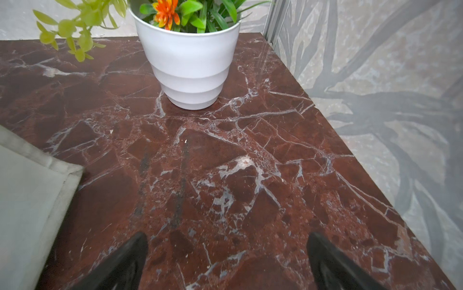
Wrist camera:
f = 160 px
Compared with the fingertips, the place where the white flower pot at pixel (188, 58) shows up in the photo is higher.
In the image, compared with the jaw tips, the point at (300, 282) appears lower.
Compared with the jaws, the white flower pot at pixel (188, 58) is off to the left.
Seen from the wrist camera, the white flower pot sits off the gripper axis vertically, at 3.5 in up.
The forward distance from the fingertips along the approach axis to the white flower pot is 5.3 in.
